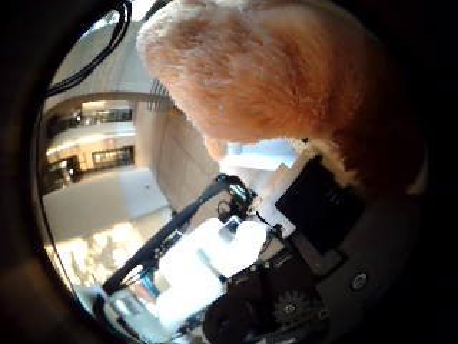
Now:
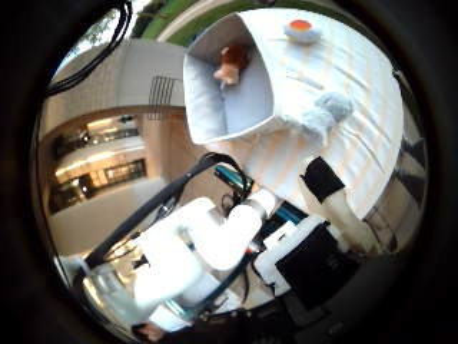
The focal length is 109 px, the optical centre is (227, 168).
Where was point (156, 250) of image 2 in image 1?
[183, 272]
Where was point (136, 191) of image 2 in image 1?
[123, 179]
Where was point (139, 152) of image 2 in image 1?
[129, 139]
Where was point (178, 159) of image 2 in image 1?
[169, 152]
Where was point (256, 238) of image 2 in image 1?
hidden
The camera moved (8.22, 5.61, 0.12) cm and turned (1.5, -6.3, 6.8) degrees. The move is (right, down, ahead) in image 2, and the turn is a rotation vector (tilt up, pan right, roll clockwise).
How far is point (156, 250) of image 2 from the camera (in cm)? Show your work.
Match in image 1: (183, 272)
Lens distortion: too large to triangulate
Depth ≈ 14.1 cm
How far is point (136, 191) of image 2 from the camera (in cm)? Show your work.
Match in image 1: (123, 179)
Lens distortion: too large to triangulate
Depth ≈ 306.2 cm
